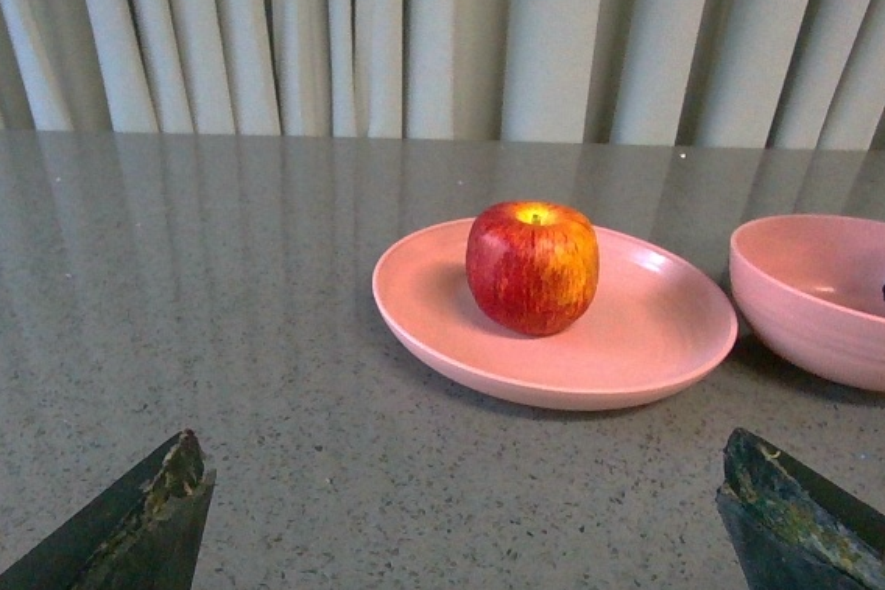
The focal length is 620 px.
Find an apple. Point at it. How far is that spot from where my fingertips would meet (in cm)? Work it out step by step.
Where the fingertips would meet: at (451, 438), depth: about 10.2 cm
Apple: at (530, 248), depth: about 31.0 cm
Forward = object depth - fingertip depth = 31.0 - 10.2 = 20.8 cm
Right of the fingertips: about 5.7 cm
Down from the fingertips: about -5.1 cm
Straight-line distance = sqrt(forward^2 + right^2 + down^2) = sqrt(20.8^2 + 5.7^2 + (-5.1)^2) = 22.2 cm
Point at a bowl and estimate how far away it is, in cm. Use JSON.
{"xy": [810, 274], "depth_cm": 38.1}
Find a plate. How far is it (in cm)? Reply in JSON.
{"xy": [658, 326], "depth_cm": 34.6}
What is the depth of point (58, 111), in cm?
71.7
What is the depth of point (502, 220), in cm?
32.4
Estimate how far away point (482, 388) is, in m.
0.277
